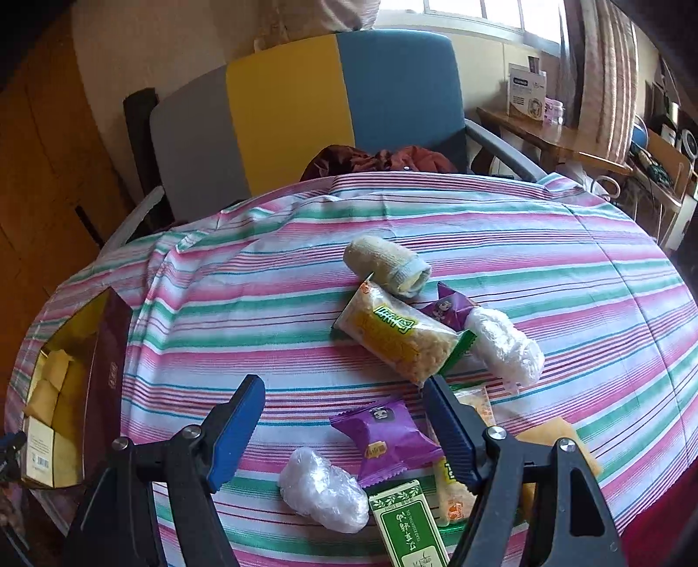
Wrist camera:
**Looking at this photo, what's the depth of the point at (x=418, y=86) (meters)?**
0.601

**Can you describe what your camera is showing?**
Two gripper arms with blue pads reach over a striped tablecloth scattered with snack packets and small bundles, with a grey, yellow and blue seat behind it.

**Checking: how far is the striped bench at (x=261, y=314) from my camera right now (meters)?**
0.268

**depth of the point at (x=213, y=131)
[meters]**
0.697

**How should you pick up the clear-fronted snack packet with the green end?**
Gently, without crushing the contents

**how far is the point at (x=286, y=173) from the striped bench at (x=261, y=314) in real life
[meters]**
0.704

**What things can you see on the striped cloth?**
Snack packets, plastic-wrapped bundles, a rolled cloth, a green and white box, an open box

